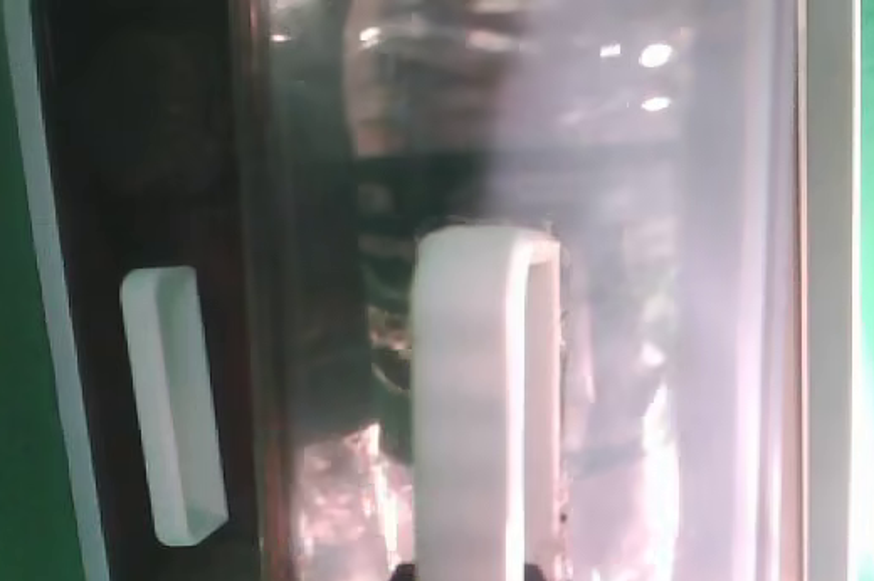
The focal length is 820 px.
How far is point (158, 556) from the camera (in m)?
0.334
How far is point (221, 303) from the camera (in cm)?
31.1
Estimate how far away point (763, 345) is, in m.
0.279
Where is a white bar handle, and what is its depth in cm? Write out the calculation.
Position in the image: (160, 303)
Opposite edges: (155, 268), (196, 543)
Apparent size = √((196 - 155)² + (543 - 268)²) = 278 px
Real size ≈ 10.2 cm
Depth = focal length · real size / apparent size = 820 · 10.2 / 278 = 30.1 cm
